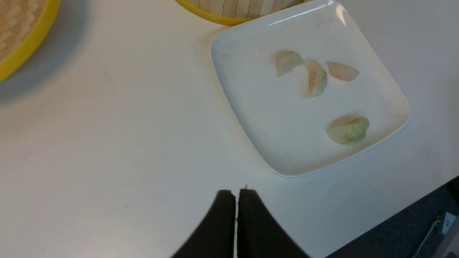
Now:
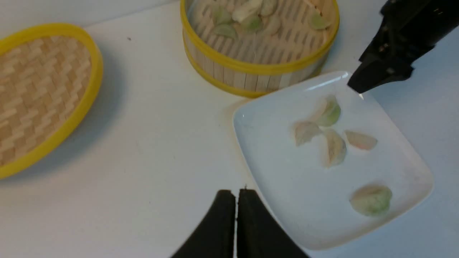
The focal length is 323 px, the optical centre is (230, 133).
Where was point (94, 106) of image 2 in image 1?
[55, 32]
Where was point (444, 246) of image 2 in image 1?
[416, 173]
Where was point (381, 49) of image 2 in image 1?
moved
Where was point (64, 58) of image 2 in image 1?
out of view
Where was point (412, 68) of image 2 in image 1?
moved
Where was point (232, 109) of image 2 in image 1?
[209, 37]
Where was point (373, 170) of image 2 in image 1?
[352, 101]
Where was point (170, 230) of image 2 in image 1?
[146, 162]
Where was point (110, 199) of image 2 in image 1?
[80, 130]
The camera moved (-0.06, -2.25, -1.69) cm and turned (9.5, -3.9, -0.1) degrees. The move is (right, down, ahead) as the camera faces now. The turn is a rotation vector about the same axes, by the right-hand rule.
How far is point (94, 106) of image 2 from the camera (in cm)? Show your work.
Same point in image 1: (55, 32)
Lens distortion: small
Corrected for the turn = (55, 32) rotated by (-9.5, 3.9, 0.1) degrees = (88, 90)
Disparity in y = 90 - 106 = -16 px
Pixels from centre = 90 - 133 = -43 px
Depth = (focal length * move down - pixels from centre * move ahead) / disparity = (323 * (-2.25) - (-43) * (-1.69)) / (-16) = (-726.75 - 72.67) / (-16) = -799.42 / (-16) = 50.0 cm
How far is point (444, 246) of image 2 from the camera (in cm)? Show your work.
Same point in image 1: (416, 173)
Lens distortion: small
Corrected for the turn = (416, 173) rotated by (-9.5, 3.9, 0.1) degrees = (454, 233)
Disparity in y = 233 - 246 = -13 px
Pixels from centre = 233 - 133 = 100 px
Depth = (focal length * move down - pixels from centre * move ahead) / disparity = (323 * (-2.25) - 100 * (-1.69)) / (-13) = (-726.75 - (-169)) / (-13) = -557.75 / (-13) = 42.9 cm
